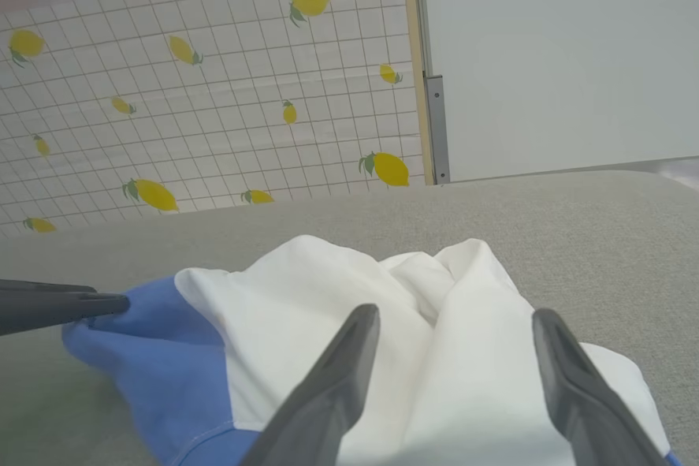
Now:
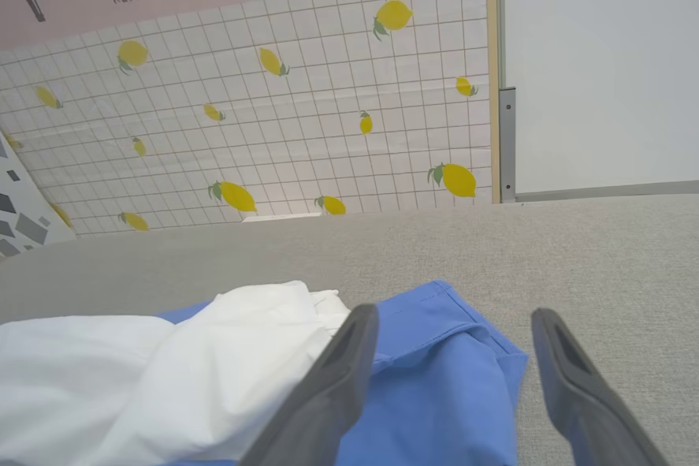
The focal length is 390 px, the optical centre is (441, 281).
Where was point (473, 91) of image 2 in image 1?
[397, 78]
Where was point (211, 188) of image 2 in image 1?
[126, 187]
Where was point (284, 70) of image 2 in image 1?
[197, 59]
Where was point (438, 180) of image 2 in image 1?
[370, 170]
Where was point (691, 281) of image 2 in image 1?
[589, 246]
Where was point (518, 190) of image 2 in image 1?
[453, 178]
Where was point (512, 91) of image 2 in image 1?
[439, 78]
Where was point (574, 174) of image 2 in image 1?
[504, 161]
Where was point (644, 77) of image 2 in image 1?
[563, 65]
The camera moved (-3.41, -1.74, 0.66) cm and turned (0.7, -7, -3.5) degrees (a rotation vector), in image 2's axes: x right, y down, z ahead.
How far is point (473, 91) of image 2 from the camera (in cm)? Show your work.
Match in image 1: (397, 78)
Lens distortion: small
Without the rotation = (397, 78) rotated by (-0.7, 7, 3.5) degrees = (457, 84)
Disparity in x = 457 - 473 = -16 px
Pixels from centre = 457 - 441 = 16 px
Depth = (focal length * move right - pixels from centre * move ahead) / disparity = (390 * (-3.41) - 16 * 0.66) / (-16) = (-1329.9 - 10.56) / (-16) = -1340.46 / (-16) = 83.8 cm
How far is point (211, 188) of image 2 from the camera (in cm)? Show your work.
Match in image 1: (126, 187)
Lens distortion: too large to triangulate
Estimated depth ≈ 100.9 cm
